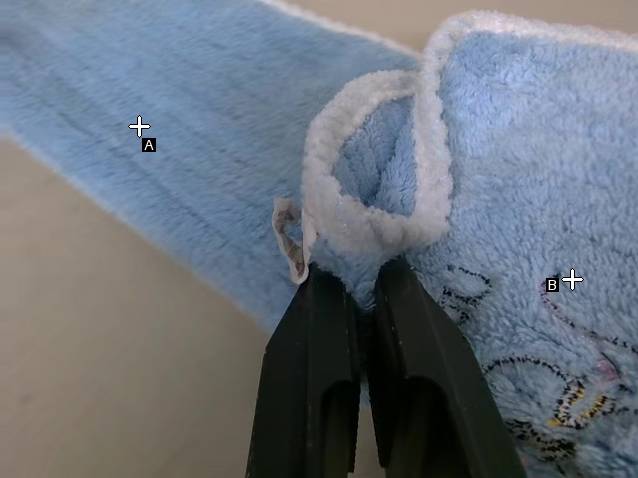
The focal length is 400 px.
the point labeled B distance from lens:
8.3 centimetres.
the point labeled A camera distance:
13.8 centimetres.
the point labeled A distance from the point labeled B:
13.8 centimetres.
